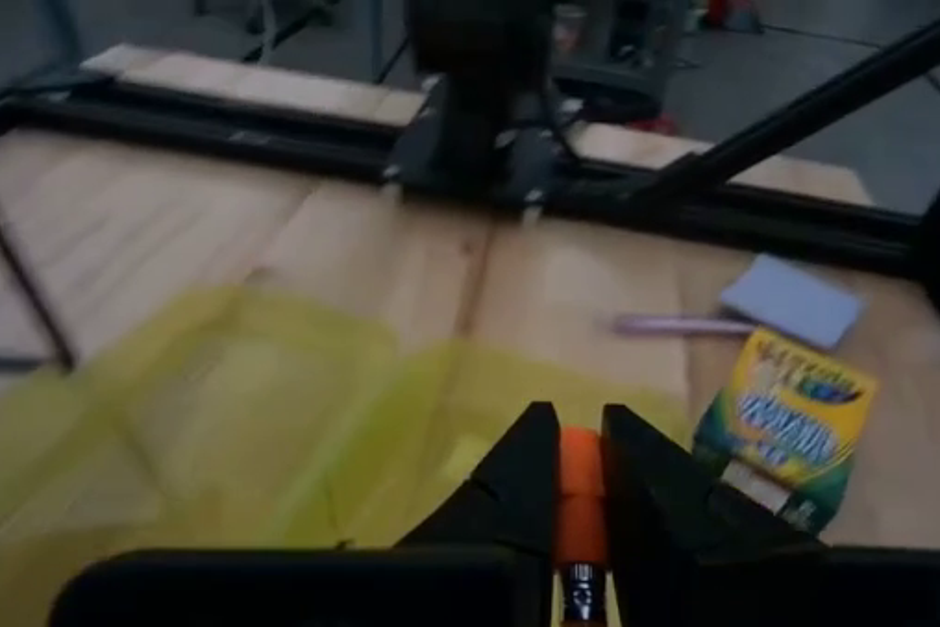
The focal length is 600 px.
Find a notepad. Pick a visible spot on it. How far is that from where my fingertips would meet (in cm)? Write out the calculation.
Where the fingertips would meet: pixel (581, 441), depth ≈ 11.0 cm
Notepad: pixel (774, 295), depth ≈ 40.6 cm
Forward = object depth - fingertip depth = 40.6 - 11.0 = 29.6 cm
Right of the fingertips ≈ 15.9 cm
Down from the fingertips ≈ -4.7 cm
Total distance = √(forward² + right² + down²) = √(29.6² + 15.9² + (-4.7)²) = 33.9 cm
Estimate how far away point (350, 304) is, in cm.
37.3
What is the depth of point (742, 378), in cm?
32.9
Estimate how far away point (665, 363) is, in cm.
36.7
